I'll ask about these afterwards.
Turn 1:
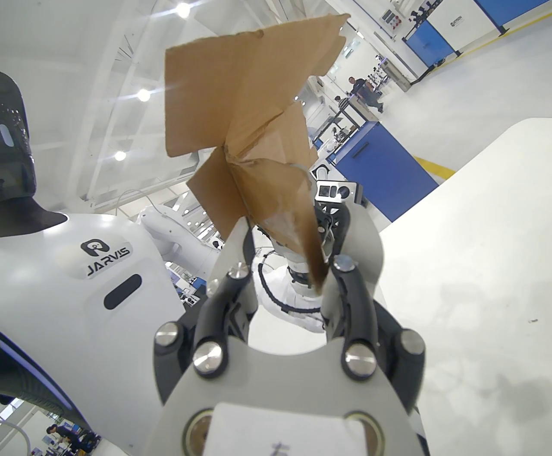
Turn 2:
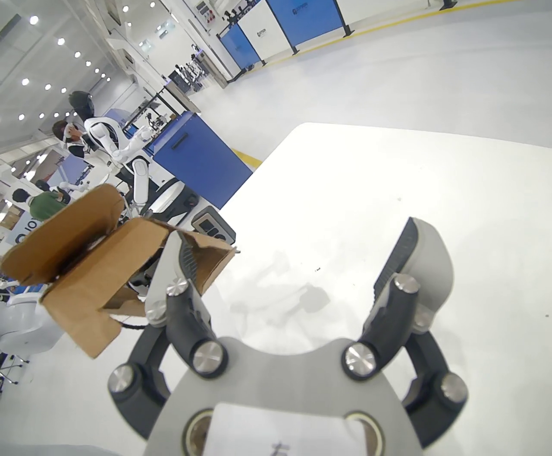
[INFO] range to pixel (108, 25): 178.8 in
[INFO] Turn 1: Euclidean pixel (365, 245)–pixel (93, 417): 14.9 in
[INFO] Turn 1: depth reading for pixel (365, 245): 3.7 in
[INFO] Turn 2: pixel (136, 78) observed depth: 201.5 in
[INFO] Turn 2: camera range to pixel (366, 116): 67.8 in
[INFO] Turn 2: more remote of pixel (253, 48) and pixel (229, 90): pixel (229, 90)
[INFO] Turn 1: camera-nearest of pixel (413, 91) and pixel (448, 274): pixel (448, 274)
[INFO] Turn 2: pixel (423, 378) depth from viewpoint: 2.7 in
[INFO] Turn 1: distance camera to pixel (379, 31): 181.5 in
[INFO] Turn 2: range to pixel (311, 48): 142.8 in
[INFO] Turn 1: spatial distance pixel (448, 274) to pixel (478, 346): 6.2 in
